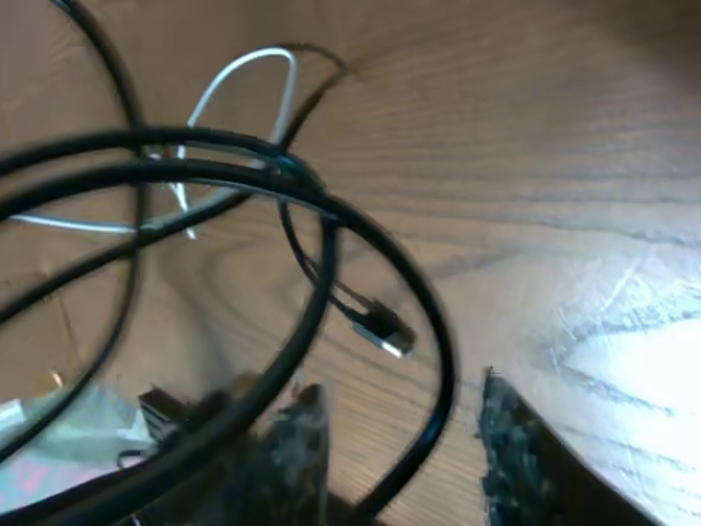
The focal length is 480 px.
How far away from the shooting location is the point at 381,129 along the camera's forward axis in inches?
8.89

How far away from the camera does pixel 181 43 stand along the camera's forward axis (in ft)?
1.103

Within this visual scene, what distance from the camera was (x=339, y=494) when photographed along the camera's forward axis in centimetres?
35.6

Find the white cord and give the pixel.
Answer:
[285,103]

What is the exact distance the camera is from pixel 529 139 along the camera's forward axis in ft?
0.570

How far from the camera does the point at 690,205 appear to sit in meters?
0.140

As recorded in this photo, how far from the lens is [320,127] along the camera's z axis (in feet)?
0.843

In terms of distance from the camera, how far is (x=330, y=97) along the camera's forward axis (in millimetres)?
245

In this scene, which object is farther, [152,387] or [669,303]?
[152,387]

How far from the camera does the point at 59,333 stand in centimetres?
88.4

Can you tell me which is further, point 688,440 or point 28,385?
point 28,385

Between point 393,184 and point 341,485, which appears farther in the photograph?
point 341,485

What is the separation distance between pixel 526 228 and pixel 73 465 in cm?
102.3

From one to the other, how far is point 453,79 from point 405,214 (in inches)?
2.62

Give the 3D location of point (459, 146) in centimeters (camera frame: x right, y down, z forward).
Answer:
(4.6, -4.9, 19.7)

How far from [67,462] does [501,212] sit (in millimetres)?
1013

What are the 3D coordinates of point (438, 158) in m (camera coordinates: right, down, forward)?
(0.039, -0.046, 0.206)

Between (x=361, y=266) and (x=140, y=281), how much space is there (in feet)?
1.190
